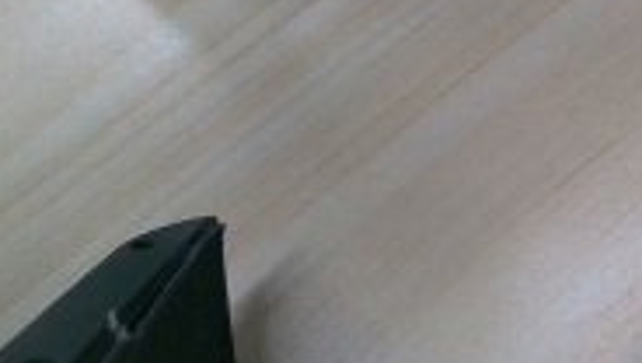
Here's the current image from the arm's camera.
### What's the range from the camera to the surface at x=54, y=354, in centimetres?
The camera is 6.5 cm from the surface at x=54, y=354.

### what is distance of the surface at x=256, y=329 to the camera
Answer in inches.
Close to 4.3 in.

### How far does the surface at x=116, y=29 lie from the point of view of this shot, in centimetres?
14.2 cm, roughly.

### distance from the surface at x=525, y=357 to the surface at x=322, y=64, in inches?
roughly 2.4 in

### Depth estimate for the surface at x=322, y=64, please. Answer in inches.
5.2 in.

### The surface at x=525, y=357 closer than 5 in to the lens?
Yep

